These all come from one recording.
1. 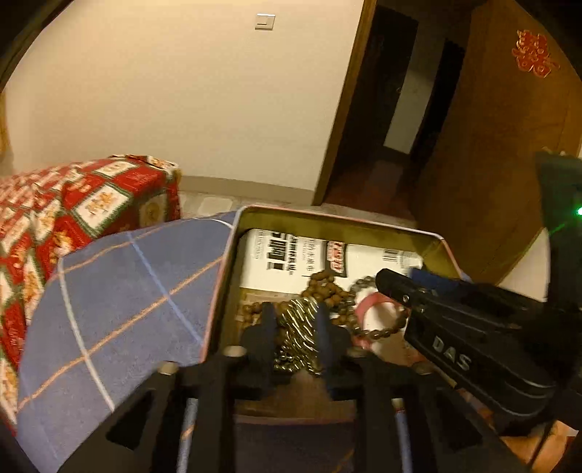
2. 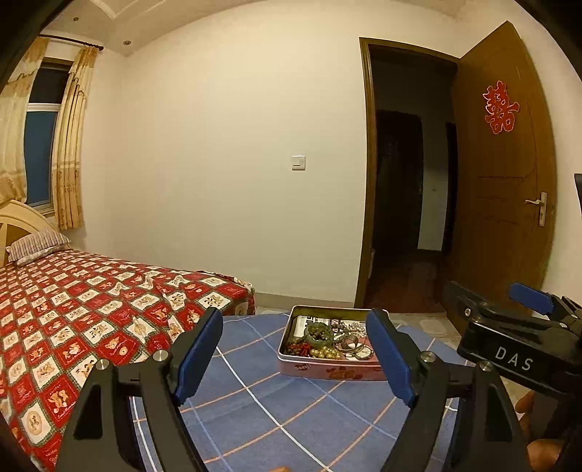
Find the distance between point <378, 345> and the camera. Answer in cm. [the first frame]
15.2 cm

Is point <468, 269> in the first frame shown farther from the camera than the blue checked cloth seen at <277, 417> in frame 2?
yes

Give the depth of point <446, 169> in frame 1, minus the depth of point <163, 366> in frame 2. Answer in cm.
108.4 cm

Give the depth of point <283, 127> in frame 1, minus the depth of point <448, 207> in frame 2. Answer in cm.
-155.6 cm

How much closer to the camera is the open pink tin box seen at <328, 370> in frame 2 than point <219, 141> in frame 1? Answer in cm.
76.8 cm

